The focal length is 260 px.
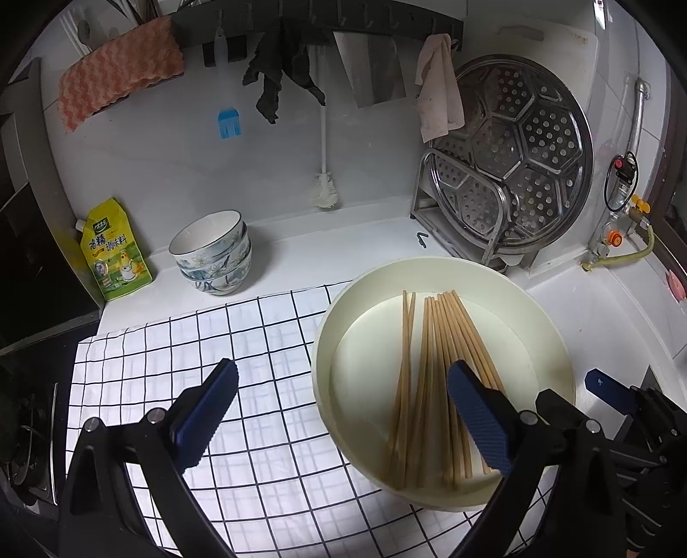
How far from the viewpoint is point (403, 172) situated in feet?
1.56

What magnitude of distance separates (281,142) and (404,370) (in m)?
0.38

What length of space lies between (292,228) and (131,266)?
320 mm

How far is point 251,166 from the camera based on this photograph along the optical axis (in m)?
0.38

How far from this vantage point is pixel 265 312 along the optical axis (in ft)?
1.13

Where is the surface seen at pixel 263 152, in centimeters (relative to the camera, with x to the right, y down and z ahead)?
(-12.7, -21.7, 36.7)

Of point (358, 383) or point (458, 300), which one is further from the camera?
point (458, 300)

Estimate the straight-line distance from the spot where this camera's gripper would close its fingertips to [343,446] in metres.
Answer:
0.10

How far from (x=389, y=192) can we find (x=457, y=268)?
0.817ft

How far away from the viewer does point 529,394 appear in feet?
0.79

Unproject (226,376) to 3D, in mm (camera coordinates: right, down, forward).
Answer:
(-48, 36, 97)

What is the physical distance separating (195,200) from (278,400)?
344 millimetres

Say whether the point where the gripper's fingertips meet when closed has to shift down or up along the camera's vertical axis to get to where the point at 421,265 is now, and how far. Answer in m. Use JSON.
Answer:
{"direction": "up", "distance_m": 0.063}

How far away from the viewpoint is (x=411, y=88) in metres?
0.34

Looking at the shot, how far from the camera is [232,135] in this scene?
0.923 ft

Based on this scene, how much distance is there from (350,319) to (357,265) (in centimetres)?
14.6

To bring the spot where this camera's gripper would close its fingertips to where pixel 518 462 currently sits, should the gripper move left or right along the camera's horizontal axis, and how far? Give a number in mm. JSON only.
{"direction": "right", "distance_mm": 48}

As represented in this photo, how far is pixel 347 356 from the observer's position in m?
0.29

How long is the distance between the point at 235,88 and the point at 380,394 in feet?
1.46

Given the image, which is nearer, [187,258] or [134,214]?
[187,258]

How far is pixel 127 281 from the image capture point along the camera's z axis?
37.0 centimetres

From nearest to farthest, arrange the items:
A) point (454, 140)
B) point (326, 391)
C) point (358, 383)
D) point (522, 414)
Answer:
point (522, 414) < point (326, 391) < point (358, 383) < point (454, 140)

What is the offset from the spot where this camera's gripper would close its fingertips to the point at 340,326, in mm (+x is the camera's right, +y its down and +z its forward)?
(-2, 8, 163)

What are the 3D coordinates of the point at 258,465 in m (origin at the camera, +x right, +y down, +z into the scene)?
(-0.088, 0.186, 0.220)

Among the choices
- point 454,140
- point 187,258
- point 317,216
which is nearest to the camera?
point 187,258

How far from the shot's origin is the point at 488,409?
73 millimetres
